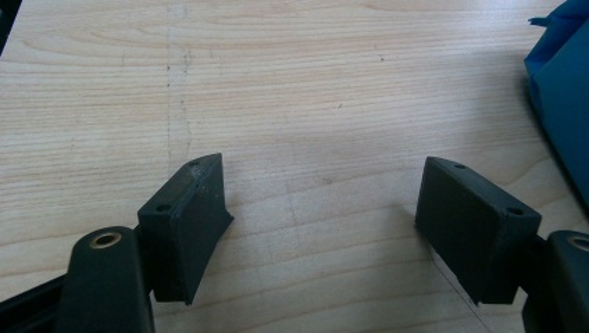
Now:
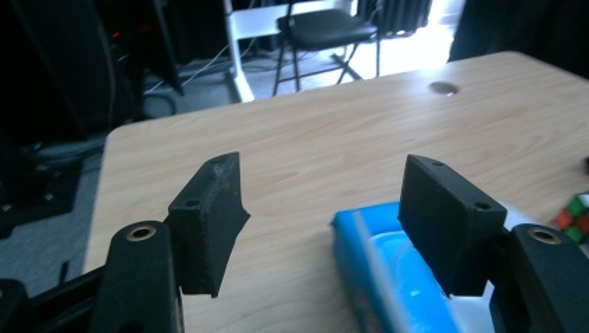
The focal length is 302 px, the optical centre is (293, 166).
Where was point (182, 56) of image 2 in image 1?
out of view
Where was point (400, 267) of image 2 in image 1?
out of view
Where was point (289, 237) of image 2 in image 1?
[418, 53]
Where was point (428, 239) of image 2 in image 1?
on the gripper
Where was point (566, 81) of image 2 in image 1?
out of view
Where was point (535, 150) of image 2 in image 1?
out of view
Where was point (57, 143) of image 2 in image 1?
out of view
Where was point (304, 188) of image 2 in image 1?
out of view
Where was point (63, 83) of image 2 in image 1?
out of view
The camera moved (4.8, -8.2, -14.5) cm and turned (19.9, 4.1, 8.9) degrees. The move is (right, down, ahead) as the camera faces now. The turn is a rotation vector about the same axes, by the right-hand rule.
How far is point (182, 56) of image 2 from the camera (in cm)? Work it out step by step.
Match in image 1: out of view, so can't triangulate
Estimated depth ~ 198.3 cm
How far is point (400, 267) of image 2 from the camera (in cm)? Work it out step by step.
Match in image 1: out of view, so can't triangulate
Estimated depth ~ 19.2 cm
